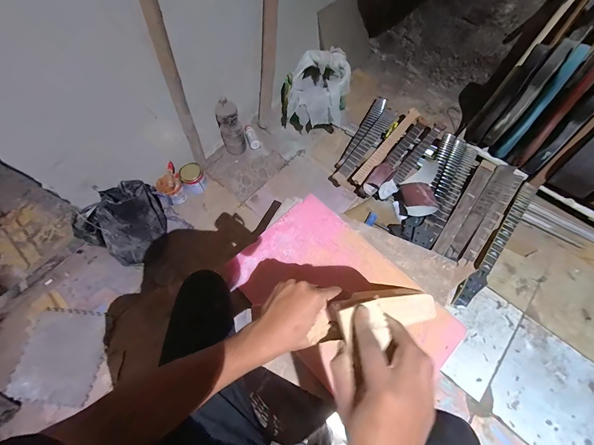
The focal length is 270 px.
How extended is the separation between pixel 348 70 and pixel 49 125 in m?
1.104

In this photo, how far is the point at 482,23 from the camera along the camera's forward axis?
1.289 meters

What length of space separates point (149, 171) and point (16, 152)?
0.420 meters

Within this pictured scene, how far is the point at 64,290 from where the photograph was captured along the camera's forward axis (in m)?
1.083

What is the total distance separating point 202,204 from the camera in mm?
1251

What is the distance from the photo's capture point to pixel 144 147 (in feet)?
3.478

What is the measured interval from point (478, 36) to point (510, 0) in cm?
16.4

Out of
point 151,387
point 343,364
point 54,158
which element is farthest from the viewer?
point 54,158

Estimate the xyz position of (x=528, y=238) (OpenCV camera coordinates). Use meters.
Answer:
(0.992, 0.068, 1.143)

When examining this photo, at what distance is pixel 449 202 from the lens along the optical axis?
116.0 cm

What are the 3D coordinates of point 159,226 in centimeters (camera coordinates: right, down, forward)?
(-58.7, 1.8, 114.0)

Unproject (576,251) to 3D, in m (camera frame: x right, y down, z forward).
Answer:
(1.224, 0.128, 1.165)

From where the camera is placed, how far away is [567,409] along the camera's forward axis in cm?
90.3

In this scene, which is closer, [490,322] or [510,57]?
[490,322]

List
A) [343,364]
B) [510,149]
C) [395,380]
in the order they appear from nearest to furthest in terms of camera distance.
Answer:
[395,380], [343,364], [510,149]

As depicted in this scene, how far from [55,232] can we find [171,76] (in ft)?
2.945

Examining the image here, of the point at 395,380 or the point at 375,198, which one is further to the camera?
the point at 375,198

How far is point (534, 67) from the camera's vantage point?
1003 millimetres

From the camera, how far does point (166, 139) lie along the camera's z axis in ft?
3.710

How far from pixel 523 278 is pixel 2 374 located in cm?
201.2

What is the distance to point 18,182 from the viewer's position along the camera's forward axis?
4.061ft

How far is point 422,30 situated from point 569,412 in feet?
5.944

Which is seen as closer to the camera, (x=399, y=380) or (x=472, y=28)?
(x=399, y=380)
